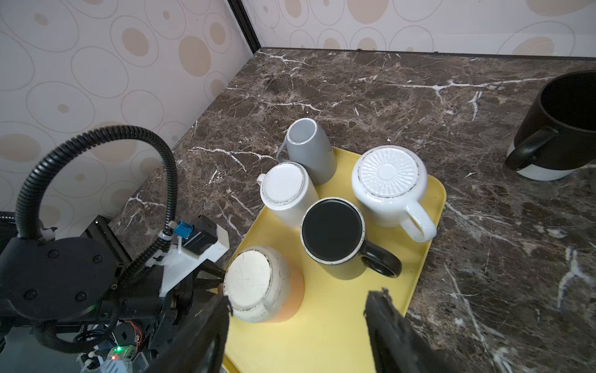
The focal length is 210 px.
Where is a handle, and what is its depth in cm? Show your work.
Position in the image: (377, 258)
Opposite edges: (360, 250), (401, 270)
Size in the image = √((401 − 360)² + (270 − 250)²) = 46 px
Physical size ≈ 4.8 cm
Distance from the camera = focal length × physical size / size in the image = 210 × 4.8 / 46 = 21.9 cm
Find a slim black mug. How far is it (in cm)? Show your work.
Position in the image: (336, 244)
Opposite edges: (322, 266), (365, 232)
Size in the image = √((365 − 322)² + (266 − 232)²) = 55 px
Physical size ≈ 6.1 cm
Distance from the camera = focal length × physical size / size in the image = 210 × 6.1 / 55 = 23.3 cm
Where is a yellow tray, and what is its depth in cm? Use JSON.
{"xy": [321, 341], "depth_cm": 28.3}
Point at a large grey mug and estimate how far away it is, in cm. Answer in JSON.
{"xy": [307, 143], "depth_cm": 32.3}
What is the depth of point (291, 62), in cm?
64.2
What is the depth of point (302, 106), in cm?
52.9
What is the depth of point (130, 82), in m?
0.553
